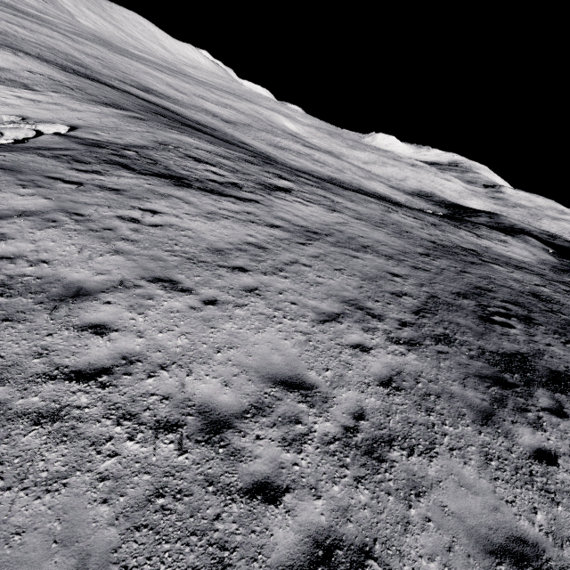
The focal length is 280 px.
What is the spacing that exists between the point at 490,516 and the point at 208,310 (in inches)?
250

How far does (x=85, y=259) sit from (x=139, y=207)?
3.68 m

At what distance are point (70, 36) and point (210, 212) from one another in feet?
327

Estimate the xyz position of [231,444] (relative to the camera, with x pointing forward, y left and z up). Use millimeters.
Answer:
(4434, 838, -2487)

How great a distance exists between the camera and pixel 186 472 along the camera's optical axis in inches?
156

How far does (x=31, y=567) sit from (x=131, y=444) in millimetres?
1358

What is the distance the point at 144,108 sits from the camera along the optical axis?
31.2 m

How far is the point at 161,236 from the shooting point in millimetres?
8844

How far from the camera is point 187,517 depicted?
3.57 meters

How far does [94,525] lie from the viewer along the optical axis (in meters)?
3.27

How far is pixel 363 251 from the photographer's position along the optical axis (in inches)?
533

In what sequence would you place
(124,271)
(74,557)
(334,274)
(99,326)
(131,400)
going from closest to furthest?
(74,557) < (131,400) < (99,326) < (124,271) < (334,274)

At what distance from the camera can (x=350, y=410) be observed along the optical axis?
5.61 meters

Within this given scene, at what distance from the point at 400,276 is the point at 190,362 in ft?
32.1

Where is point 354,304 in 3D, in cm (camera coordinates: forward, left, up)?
(898, -220, -60)

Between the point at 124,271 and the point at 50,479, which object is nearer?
the point at 50,479

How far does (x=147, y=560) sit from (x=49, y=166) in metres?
13.3

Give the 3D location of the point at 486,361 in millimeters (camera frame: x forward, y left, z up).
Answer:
(8258, -5845, -2206)

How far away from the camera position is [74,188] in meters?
9.62

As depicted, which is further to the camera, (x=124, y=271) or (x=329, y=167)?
(x=329, y=167)

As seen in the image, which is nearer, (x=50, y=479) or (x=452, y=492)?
(x=50, y=479)

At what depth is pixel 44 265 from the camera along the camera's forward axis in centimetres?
645

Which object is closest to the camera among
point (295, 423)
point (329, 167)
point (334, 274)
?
point (295, 423)
